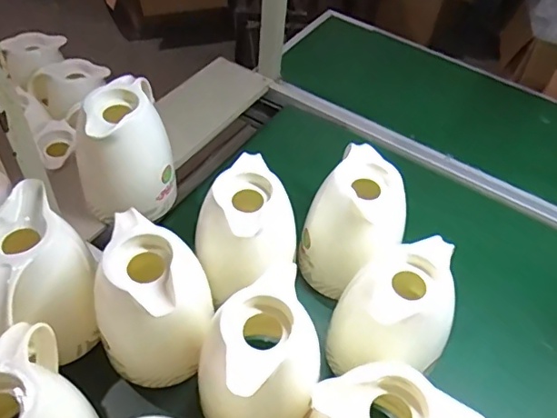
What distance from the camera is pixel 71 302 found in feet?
2.121

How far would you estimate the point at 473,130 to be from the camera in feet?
3.873

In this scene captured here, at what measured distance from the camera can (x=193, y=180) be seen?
1.134 m

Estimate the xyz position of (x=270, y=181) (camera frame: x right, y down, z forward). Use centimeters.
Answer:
(-1.1, -3.6, 68.5)

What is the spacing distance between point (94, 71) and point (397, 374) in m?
0.927

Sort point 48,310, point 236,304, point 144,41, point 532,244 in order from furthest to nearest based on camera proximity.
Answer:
1. point 144,41
2. point 532,244
3. point 48,310
4. point 236,304

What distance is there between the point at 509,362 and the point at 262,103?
2.273 ft

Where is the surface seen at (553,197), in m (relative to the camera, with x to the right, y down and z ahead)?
(0.611, -0.025, 1.163)

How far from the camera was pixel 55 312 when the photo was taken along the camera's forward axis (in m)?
0.632

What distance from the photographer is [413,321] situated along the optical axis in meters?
0.587

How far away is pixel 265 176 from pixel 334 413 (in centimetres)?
31.5

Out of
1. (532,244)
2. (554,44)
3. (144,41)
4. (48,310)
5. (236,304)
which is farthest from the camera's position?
(144,41)

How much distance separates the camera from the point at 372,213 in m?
0.686

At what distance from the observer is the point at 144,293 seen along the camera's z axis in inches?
22.30

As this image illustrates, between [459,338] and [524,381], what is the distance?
10.6 cm

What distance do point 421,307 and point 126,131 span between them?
1.480 feet

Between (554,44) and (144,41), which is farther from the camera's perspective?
(144,41)

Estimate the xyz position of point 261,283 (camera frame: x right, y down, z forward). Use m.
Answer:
(-0.018, 0.080, 0.560)

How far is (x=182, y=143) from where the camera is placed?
96.3 centimetres

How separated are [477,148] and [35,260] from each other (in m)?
0.960

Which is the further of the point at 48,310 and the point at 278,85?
the point at 278,85

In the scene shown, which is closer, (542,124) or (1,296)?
(1,296)

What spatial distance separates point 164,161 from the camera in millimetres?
808
